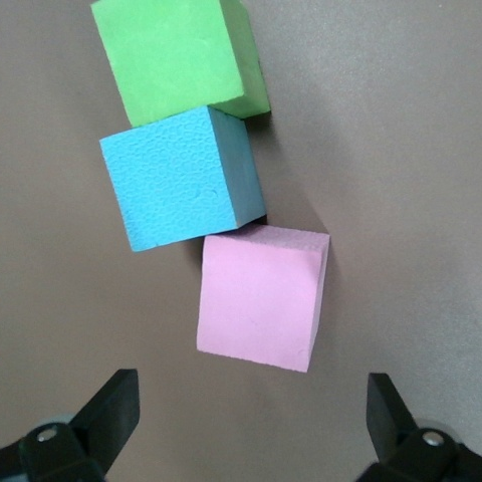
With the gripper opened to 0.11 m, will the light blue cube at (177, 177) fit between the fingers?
Yes.
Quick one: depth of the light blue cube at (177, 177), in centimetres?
18.8
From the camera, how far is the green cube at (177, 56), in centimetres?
17.8
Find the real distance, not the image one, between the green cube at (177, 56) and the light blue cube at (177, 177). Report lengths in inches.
2.2
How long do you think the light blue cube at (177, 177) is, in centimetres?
8.1
